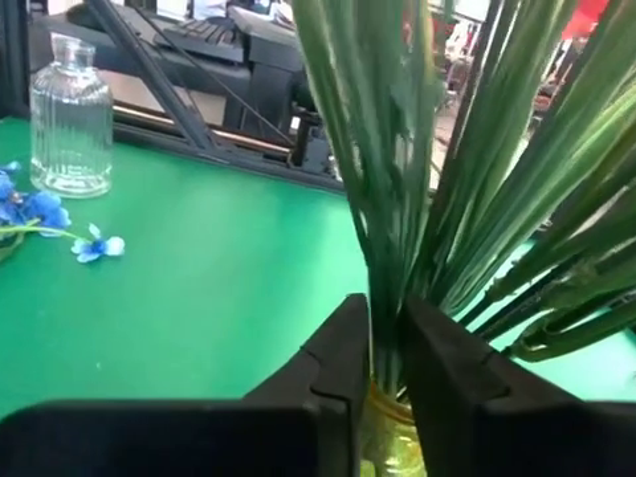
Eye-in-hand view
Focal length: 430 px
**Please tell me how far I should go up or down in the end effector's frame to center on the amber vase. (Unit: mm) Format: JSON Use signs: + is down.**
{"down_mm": 36}

